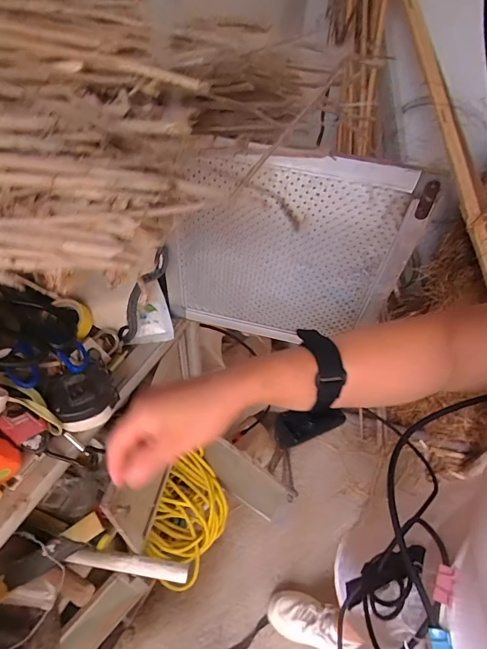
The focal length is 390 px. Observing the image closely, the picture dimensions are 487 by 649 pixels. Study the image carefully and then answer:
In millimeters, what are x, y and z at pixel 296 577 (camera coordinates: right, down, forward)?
(161, 764, 1173)

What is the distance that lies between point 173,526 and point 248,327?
0.606m

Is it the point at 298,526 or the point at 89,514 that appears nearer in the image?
the point at 89,514

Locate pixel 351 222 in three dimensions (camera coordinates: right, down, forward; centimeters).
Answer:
(10.7, -10.1, 38.5)

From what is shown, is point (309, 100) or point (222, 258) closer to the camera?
point (222, 258)

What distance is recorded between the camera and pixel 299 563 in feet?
3.922

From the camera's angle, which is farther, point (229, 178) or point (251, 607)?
point (251, 607)

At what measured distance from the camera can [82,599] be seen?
0.498 meters

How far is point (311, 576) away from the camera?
117.6 cm

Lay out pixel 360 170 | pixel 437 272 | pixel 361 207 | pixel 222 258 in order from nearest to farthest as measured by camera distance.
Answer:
1. pixel 360 170
2. pixel 361 207
3. pixel 222 258
4. pixel 437 272

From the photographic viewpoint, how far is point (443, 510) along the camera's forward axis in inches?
17.56

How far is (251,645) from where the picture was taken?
1060mm

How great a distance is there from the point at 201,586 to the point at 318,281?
106.4 cm

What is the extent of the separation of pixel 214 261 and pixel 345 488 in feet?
3.748

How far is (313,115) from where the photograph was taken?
3.770 ft

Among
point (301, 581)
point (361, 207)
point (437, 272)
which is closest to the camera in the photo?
point (361, 207)

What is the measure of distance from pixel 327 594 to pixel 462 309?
45.18 inches

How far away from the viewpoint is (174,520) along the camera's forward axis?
90.7cm

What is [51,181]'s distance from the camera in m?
0.163

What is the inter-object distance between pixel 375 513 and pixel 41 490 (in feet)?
3.960

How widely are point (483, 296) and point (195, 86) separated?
1519 millimetres

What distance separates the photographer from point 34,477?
39.7cm

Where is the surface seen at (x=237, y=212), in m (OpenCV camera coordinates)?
(-0.006, -0.117, 0.405)
